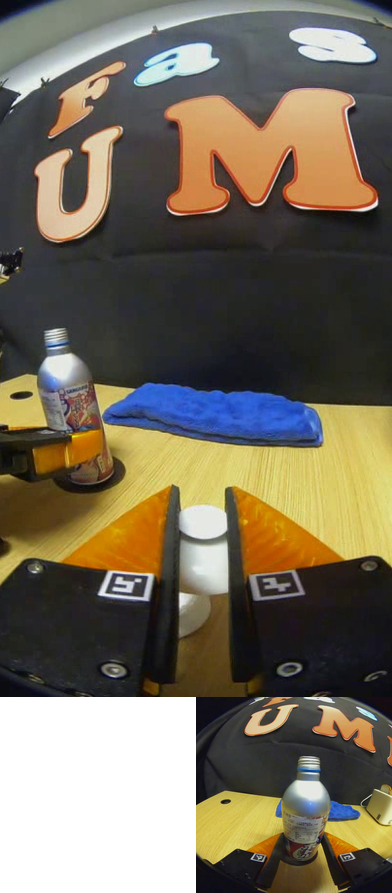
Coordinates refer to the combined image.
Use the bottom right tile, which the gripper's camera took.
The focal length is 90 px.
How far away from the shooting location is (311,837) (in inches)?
3.56

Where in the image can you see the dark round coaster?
[296, 862]

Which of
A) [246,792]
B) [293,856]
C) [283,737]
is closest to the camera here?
[293,856]

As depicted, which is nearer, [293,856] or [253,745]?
[293,856]

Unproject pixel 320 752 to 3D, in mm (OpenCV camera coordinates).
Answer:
(115, -219, 339)

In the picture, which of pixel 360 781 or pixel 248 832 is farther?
pixel 360 781

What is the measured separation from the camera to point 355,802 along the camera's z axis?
443mm

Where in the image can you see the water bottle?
[305, 814]

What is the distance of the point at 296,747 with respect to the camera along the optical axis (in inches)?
13.16

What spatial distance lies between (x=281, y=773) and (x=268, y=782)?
0.079 metres

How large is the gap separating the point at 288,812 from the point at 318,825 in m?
0.037

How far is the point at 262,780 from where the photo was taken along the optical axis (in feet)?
1.311

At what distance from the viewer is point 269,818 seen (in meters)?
0.245

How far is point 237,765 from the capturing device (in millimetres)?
367

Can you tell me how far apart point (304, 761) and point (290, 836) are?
0.336 feet

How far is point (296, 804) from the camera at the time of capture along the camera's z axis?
0.081 m

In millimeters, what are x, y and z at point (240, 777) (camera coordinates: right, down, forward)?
(-294, -109, 397)

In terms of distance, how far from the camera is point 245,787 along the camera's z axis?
416 millimetres

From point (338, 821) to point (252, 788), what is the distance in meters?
0.429
